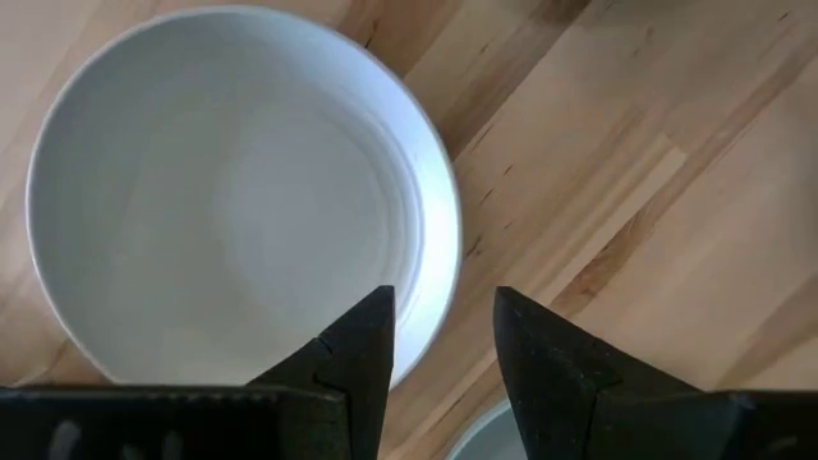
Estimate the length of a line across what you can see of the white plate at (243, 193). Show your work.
Real size ≈ 19.0 cm
Edges: (27, 194), (456, 197)
Apparent size = √((456 − 27)² + (197 − 194)²) = 429 px
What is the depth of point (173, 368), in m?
0.204
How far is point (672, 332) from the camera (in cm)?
22.3
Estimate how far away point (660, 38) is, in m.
0.196
